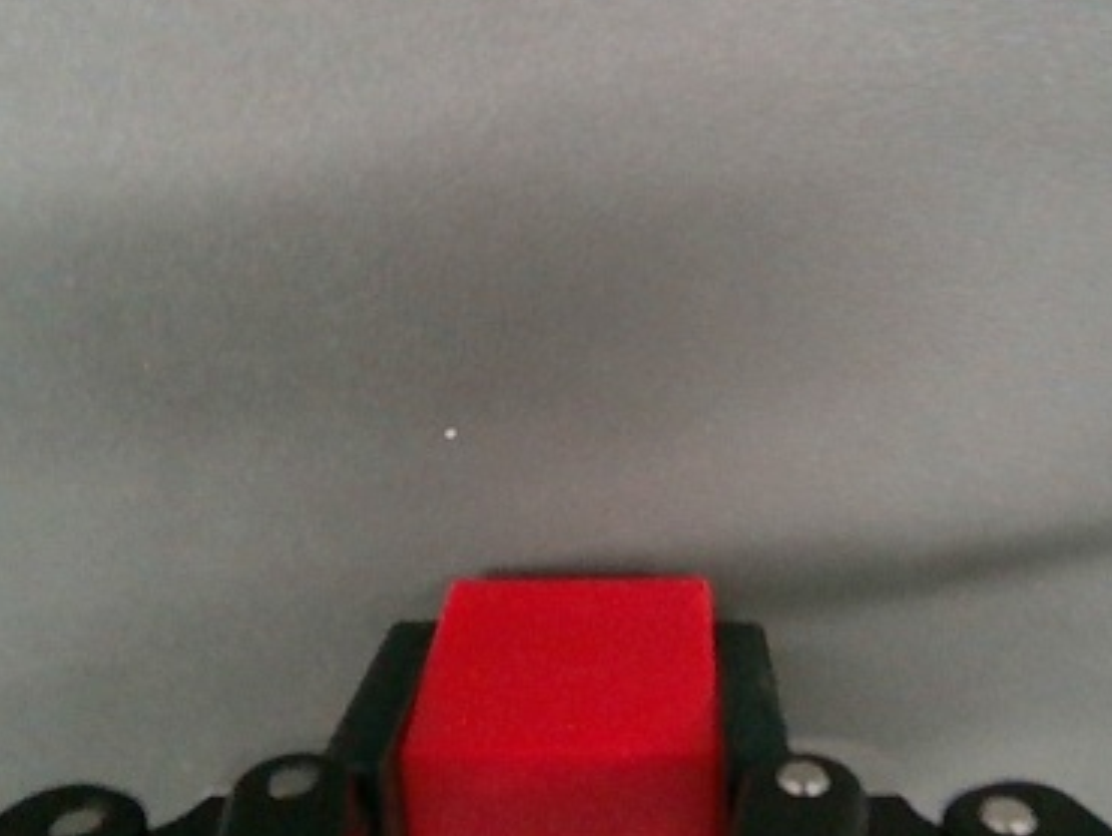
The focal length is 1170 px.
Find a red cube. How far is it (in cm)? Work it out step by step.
Location: (563, 741)
Edge pixels: (407, 784), (722, 784)
Apparent size = 722 − 407 = 315 px
Real size ≈ 3.3 cm
Distance from the camera = focal length × real size ÷ apparent size = 1170 × 3.3 ÷ 315 = 12.3 cm
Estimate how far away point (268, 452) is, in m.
0.15
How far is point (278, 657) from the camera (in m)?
0.16
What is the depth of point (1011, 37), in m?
0.14
